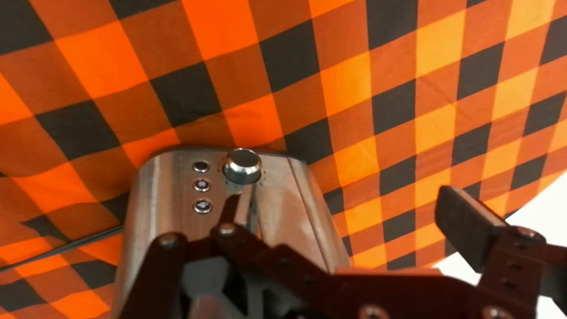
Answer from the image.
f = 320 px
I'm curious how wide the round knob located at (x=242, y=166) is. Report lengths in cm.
About 2.6 cm
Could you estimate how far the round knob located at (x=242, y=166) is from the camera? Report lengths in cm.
About 21.7 cm
